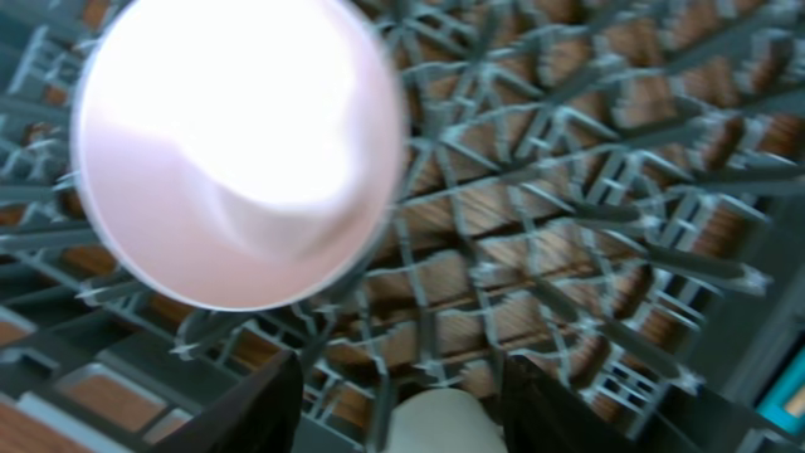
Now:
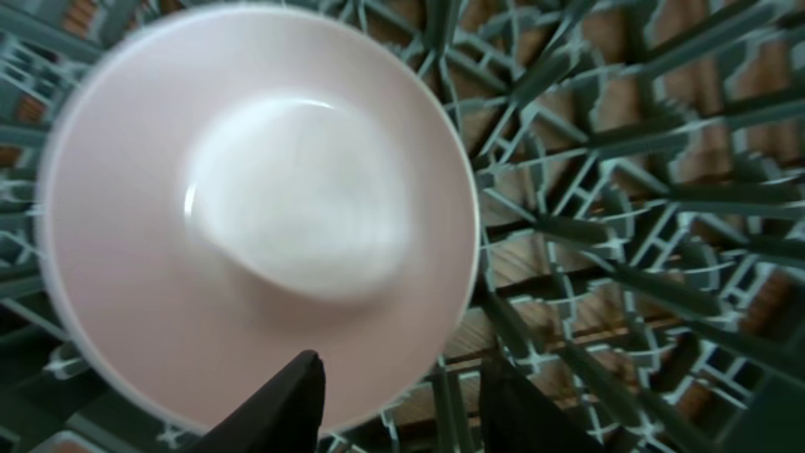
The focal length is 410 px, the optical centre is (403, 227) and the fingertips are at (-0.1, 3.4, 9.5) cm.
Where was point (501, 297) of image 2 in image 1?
[473, 241]
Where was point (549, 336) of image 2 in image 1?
[520, 277]
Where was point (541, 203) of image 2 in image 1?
[506, 155]
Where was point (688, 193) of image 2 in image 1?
[631, 134]
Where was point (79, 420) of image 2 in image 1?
[107, 356]
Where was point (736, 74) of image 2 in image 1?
[668, 29]
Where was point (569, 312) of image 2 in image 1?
[531, 248]
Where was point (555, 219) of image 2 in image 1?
[516, 167]
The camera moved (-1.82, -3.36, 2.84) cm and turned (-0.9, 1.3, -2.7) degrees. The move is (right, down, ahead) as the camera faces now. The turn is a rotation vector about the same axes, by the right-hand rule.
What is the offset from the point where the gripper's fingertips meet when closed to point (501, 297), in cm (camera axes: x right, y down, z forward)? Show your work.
In image 1: (473, 241)
Lens distortion: small
Corrected for the turn = (473, 241) rotated by (0.9, -1.3, 2.7) degrees = (463, 238)
Disparity in y = 238 - 297 = -59 px
Pixels from centre = 238 - 227 = 11 px
Depth = (focal length × move down - pixels from centre × move ahead) / disparity = (410 × (-3.36) - 11 × 2.84) / (-59) = (-1377.6 - 31.24) / (-59) = -1408.84 / (-59) = 23.9 cm
Right of the camera = (x - centre x) × depth / focal length = (501 - 403) × 23.9 / 410 = 5.7 cm
Down from the camera = (y - centre y) × depth / focal length = (297 - 227) × 23.9 / 410 = 4.1 cm
From the fingertips = (right, down, depth) - fingertips = (5.7, 4.1, 23.9) - (-0.1, 3.4, 9.5) = (5.8, 0.7, 14.4) cm
If I closed now, would that point be between the fingertips? no
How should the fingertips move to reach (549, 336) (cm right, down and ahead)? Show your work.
In image 1: (520, 277)
Lens distortion: small
Corrected for the turn = (520, 277) rotated by (0.9, -1.3, 2.7) degrees = (507, 275)
Disparity in y = 275 - 336 = -61 px
Pixels from centre = 275 - 227 = 48 px
Depth = (focal length × move down - pixels from centre × move ahead) / disparity = (410 × (-3.36) - 48 × 2.84) / (-61) = (-1377.6 - 136.32) / (-61) = -1513.92 / (-61) = 24.8 cm
Right of the camera = (x - centre x) × depth / focal length = (549 - 403) × 24.8 / 410 = 8.8 cm
Down from the camera = (y - centre y) × depth / focal length = (336 - 227) × 24.8 / 410 = 6.6 cm
From the fingertips = (right, down, depth) - fingertips = (8.8, 6.6, 24.8) - (-0.1, 3.4, 9.5) = (8.9, 3.2, 15.3) cm
If I closed now, would that point be between the fingertips? no
